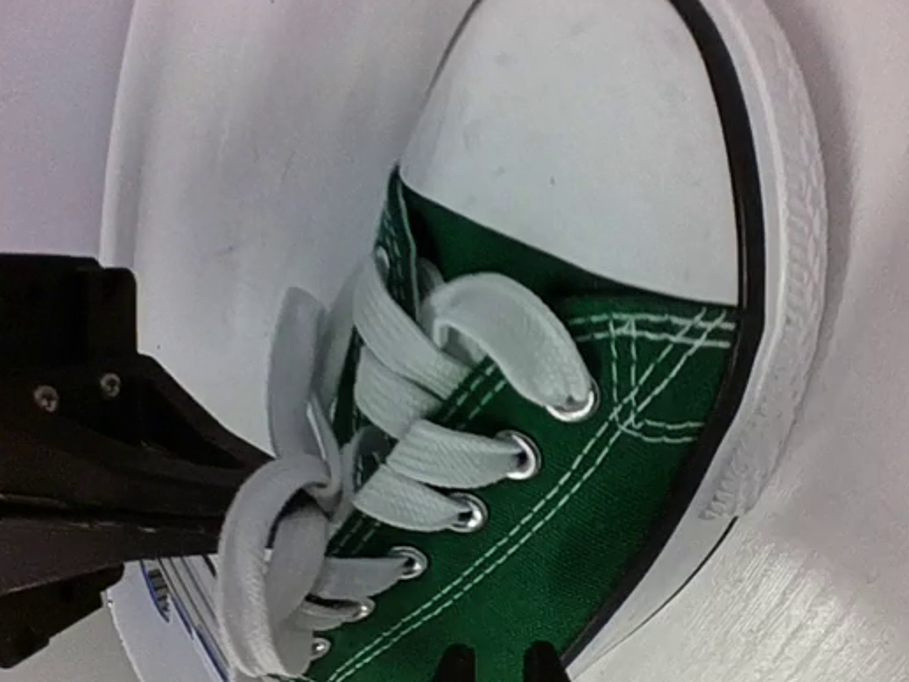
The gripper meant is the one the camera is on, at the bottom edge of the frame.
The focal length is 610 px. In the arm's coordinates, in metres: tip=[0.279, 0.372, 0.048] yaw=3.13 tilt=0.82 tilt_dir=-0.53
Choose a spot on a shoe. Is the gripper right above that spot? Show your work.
Shoe: at (536, 409)
Where the gripper would land: (585, 615)
Offset right in the image: about -0.003 m
Offset up in the image: about 0.042 m
Image right, in the arm's axes = (cos(yaw), sin(yaw)) = (cos(3.13), sin(3.13)) = (-1.000, 0.012)
Image up, in the arm's axes = (-sin(yaw), cos(yaw)) = (-0.012, -1.000)
Move = offset right * image right + offset up * image up = -0.003 * (-1.000, 0.012) + 0.042 * (-0.012, -1.000) = (0.002, -0.042) m
Goal = tip + move = (0.279, 0.372) + (0.002, -0.042) = (0.281, 0.330) m
Length of the move = sqrt(0.002^2 + (-0.042)^2) = 0.042 m
Lined up (within 0.02 m)? 0.042 >= 0.02, so no
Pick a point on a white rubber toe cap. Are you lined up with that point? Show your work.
White rubber toe cap: at (568, 134)
Where the gripper would land: (585, 615)
Offset right in the image: about 0.007 m (measured in the arm's xy plane; from this camera angle, the point appears left of the landing spot)
Offset up in the image: about 0.084 m
Image right, in the arm's axes = (cos(yaw), sin(yaw)) = (cos(3.13), sin(3.13)) = (-1.000, 0.012)
Image up, in the arm's axes = (-sin(yaw), cos(yaw)) = (-0.012, -1.000)
Move = offset right * image right + offset up * image up = 0.007 * (-1.000, 0.012) + 0.084 * (-0.012, -1.000) = (-0.008, -0.084) m
Goal = tip + move = (0.279, 0.372) + (-0.008, -0.084) = (0.271, 0.288) m
Length of the move = sqrt((-0.008)^2 + (-0.084)^2) = 0.084 m
Lined up (within 0.02 m)? 0.084 >= 0.02, so no
